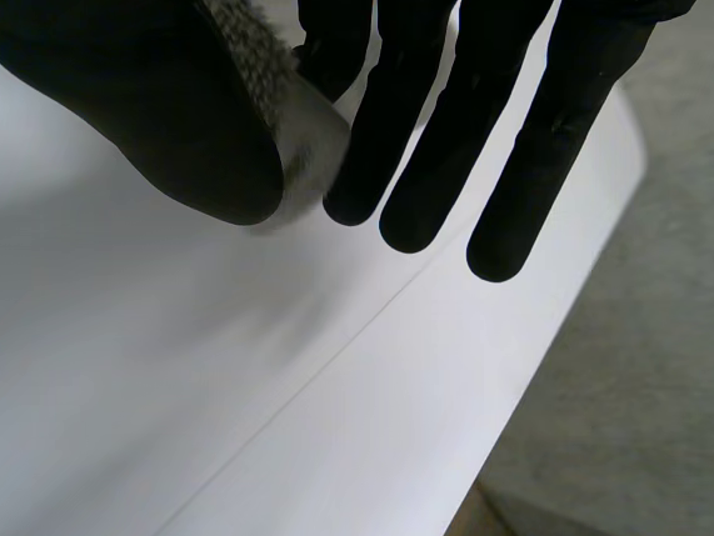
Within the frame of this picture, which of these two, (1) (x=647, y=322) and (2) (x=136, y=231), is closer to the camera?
(2) (x=136, y=231)

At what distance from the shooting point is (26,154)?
0.598ft

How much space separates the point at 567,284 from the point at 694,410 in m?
0.591

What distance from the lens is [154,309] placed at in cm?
20.4

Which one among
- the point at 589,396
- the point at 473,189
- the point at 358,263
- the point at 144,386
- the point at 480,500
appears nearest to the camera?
the point at 144,386

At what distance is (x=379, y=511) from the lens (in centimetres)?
25.8

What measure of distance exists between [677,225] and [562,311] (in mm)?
399

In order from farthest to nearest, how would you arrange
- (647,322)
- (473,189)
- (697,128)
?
1. (647,322)
2. (697,128)
3. (473,189)

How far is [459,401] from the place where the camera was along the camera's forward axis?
0.313 metres

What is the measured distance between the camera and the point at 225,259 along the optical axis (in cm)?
22.8

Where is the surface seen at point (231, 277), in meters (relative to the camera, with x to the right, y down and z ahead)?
(-0.058, 0.005, 0.229)

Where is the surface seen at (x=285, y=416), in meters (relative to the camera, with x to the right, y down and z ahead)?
(-0.034, 0.071, 0.234)

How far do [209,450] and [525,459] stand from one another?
3.776 ft

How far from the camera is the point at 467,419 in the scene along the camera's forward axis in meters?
0.315

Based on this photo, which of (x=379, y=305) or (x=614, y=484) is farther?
(x=614, y=484)

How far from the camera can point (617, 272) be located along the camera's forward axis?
0.779 meters

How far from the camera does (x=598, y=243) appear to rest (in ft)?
1.616

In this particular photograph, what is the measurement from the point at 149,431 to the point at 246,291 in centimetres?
7.3

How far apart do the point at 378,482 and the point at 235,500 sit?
0.082 m

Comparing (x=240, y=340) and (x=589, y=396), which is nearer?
(x=240, y=340)

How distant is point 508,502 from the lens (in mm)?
1340

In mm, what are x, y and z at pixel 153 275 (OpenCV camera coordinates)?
(-86, 3, 206)

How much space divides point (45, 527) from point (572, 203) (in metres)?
0.460
